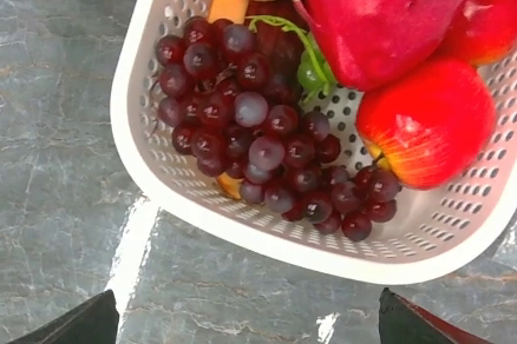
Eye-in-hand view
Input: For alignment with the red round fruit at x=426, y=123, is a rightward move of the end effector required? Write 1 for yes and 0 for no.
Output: 1
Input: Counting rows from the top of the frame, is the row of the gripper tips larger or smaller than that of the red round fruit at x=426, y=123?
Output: larger
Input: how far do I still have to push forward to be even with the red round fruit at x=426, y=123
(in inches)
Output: approximately 5.4 inches
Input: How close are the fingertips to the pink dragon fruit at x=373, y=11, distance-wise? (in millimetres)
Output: approximately 162 millimetres
